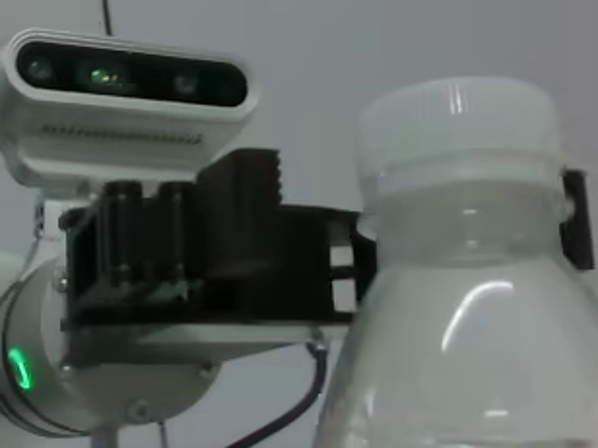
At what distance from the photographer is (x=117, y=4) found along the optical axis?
0.751 meters

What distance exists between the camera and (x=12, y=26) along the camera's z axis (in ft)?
2.408

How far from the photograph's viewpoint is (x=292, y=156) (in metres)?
0.795

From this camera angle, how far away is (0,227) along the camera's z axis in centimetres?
75.6

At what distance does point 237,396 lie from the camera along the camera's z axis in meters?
0.815
